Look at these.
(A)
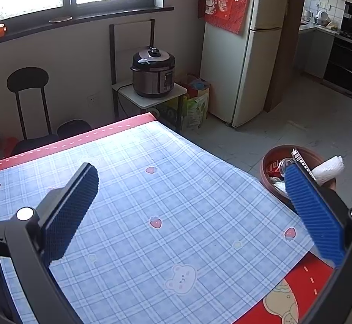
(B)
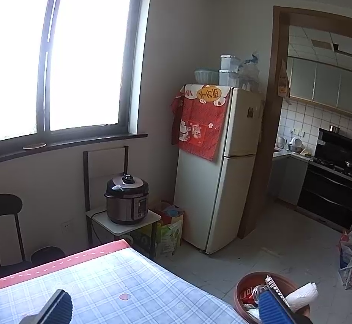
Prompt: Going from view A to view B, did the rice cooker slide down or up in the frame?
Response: down

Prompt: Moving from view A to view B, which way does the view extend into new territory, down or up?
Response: up

